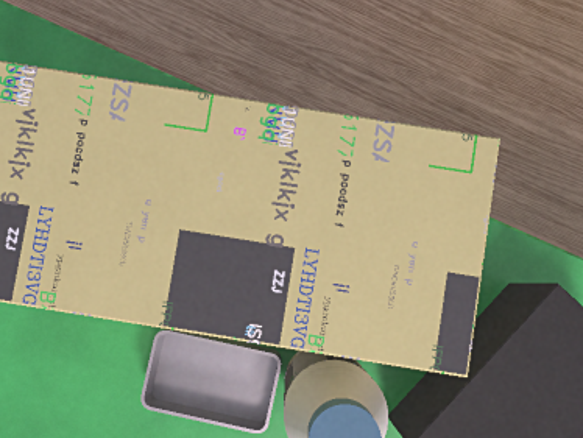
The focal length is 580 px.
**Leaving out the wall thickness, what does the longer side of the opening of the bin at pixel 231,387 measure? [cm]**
7.7

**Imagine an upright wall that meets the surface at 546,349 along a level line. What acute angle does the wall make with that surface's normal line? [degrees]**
0

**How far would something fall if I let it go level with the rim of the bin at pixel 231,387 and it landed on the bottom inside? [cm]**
2.2

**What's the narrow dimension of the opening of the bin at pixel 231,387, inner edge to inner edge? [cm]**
4.6

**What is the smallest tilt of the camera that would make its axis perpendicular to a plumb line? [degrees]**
84

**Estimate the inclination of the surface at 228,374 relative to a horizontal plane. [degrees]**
0

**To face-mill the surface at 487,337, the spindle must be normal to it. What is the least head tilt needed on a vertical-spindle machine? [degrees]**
90

